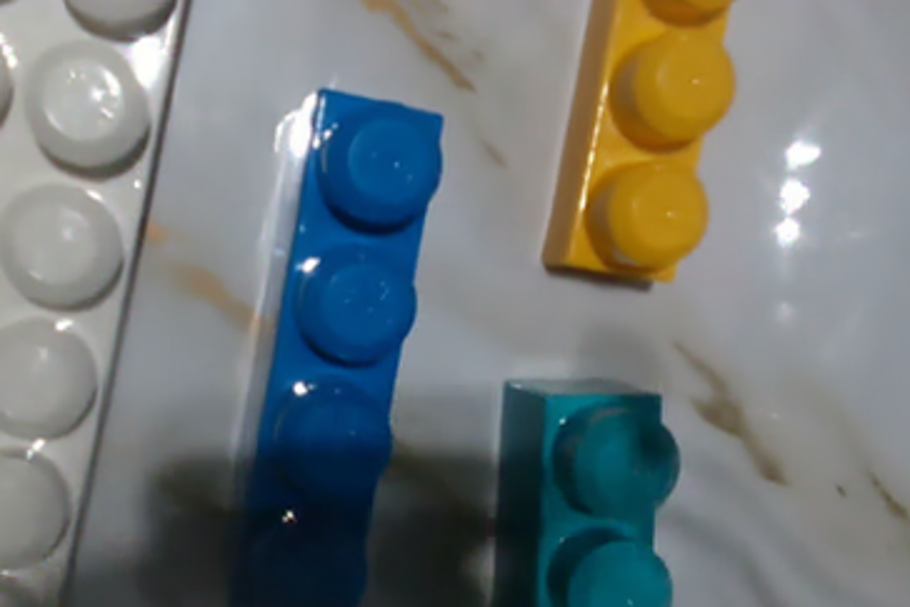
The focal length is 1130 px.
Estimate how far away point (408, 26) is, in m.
0.30
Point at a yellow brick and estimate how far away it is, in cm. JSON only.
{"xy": [653, 98], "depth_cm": 27.9}
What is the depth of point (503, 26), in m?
0.30
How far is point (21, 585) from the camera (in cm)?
27.7
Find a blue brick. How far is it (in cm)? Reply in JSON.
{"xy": [348, 310], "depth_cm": 25.2}
